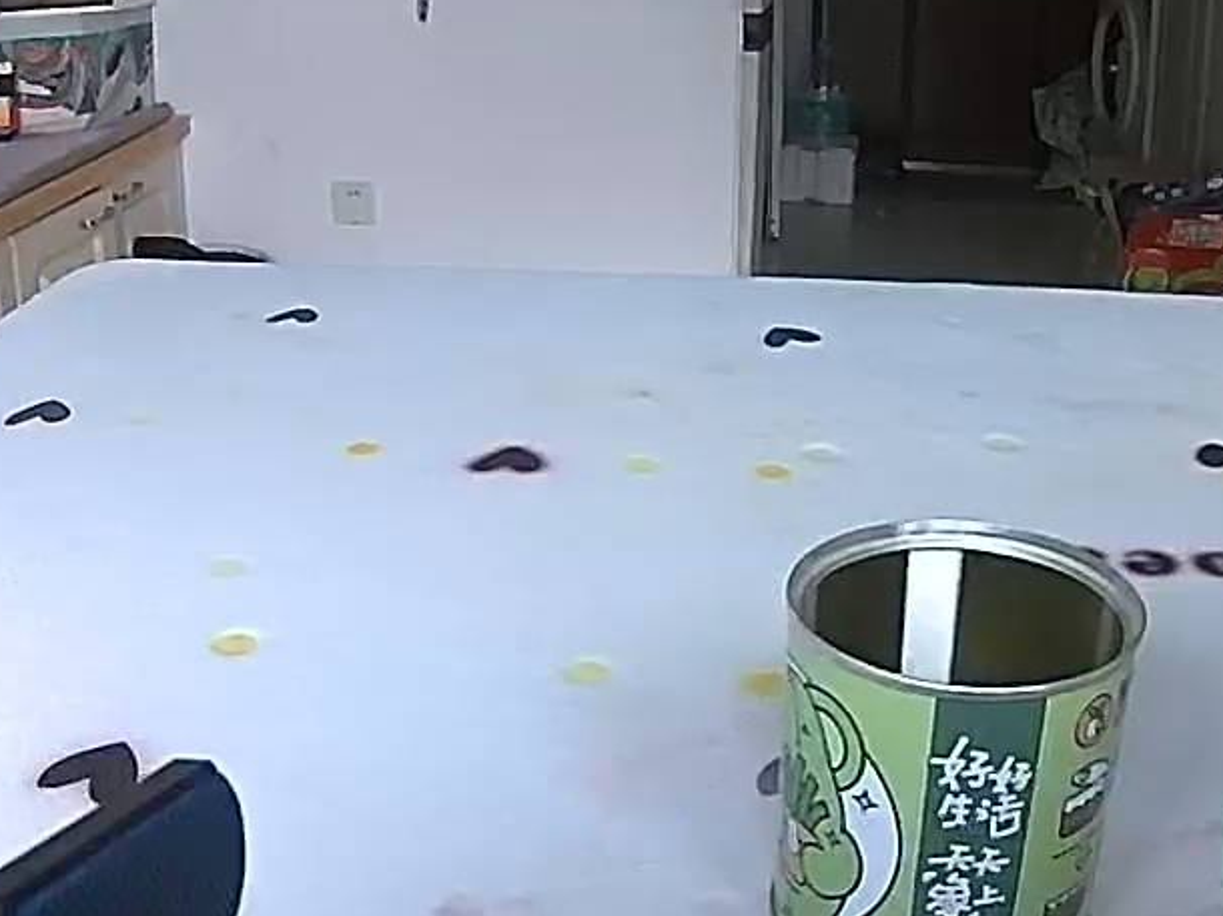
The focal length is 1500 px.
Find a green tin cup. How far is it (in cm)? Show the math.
Location: (991, 840)
Edge pixels: (787, 758), (1114, 775)
Size in the image = √((1114 − 787)² + (775 − 758)²) = 327 px
Real size ≈ 6.5 cm
Distance from the camera = focal length × real size / size in the image = 1500 × 6.5 / 327 = 29.8 cm
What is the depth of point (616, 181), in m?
2.695
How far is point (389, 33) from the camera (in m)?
2.604
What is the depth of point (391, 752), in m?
0.378
